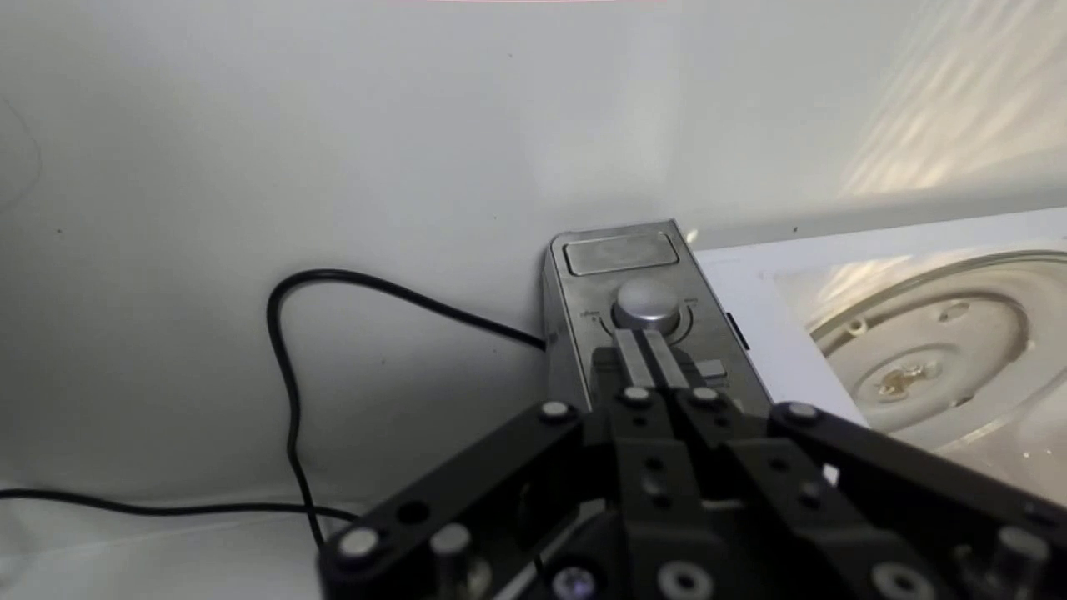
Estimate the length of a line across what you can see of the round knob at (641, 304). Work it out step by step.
True size: about 3.0 cm
Edges: (614, 301), (679, 309)
Size in pixels = sqrt((679 - 614)^2 + (309 - 301)^2) = 65 px
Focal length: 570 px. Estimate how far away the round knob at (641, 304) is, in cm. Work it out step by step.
Distance from the camera = focal length * true size / size in pixels = 570 * 3.0 / 65 = 26.3 cm
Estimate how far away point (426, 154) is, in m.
0.301
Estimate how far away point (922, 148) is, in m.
0.346
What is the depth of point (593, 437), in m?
0.120
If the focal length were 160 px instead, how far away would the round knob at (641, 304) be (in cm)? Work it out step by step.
Distance from the camera = focal length * true size / size in pixels = 160 * 3.0 / 65 = 7.4 cm
